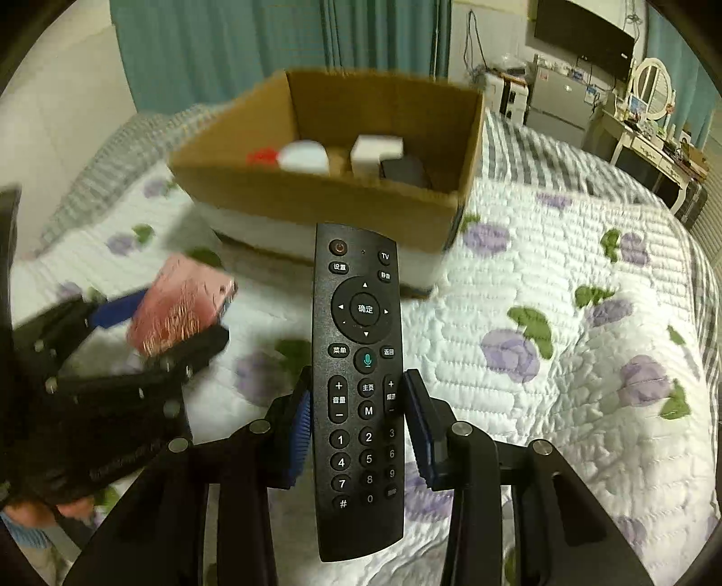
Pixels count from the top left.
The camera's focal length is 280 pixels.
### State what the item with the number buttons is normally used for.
Controlling a TV or set-top box

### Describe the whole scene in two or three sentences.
Two black grippers are at work over a bed covered with a white quilt patterned with purple flowers and green leaves, one holding a black remote and the other a pinkish item. An open cardboard box with a few items inside sits on the quilt. Behind it are teal curtains, a wall-mounted screen and a white dressing table with an oval mirror.

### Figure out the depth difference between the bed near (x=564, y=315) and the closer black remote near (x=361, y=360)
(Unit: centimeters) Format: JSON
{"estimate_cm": 8.2}

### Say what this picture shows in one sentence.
A black gripper holds a remote control above a floral quilt, with an open cardboard box behind it and a second gripper holding a pinkish item on the left.

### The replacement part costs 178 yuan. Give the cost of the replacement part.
178 yuan

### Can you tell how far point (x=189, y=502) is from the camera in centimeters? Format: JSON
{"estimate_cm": 4.5}

